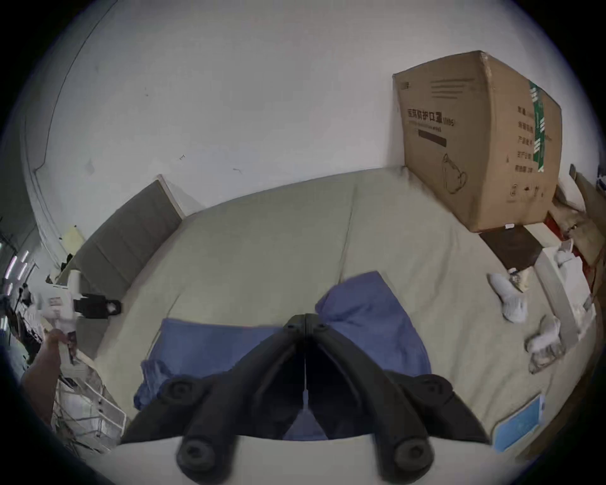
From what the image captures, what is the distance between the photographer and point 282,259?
500 millimetres

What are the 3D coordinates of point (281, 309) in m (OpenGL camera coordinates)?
(-0.048, -0.147, -0.374)

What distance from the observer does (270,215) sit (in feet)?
2.38

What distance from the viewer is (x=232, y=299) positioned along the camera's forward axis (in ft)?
1.41

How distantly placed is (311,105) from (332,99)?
10.3cm

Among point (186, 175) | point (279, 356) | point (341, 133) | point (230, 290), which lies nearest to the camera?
point (279, 356)

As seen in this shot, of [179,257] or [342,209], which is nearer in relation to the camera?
[342,209]

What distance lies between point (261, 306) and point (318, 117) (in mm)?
854

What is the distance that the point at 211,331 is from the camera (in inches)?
14.41

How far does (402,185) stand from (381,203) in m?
0.18

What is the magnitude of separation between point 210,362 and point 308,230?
1.517ft

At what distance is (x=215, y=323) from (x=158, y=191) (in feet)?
3.60

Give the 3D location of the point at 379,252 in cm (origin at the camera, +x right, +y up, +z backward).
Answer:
(19.1, -2.4, -42.1)

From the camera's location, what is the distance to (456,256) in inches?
13.11

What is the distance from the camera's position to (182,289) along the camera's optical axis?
515mm

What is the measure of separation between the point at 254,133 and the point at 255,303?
0.84m

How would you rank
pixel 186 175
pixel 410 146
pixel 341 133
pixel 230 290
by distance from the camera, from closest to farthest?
1. pixel 230 290
2. pixel 410 146
3. pixel 341 133
4. pixel 186 175

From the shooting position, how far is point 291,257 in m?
0.49

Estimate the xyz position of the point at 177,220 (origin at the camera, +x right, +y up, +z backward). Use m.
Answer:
(-0.907, 0.159, -1.086)

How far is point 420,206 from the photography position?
1.695ft

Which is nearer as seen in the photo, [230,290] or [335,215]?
[230,290]

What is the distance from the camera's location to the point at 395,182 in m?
0.69
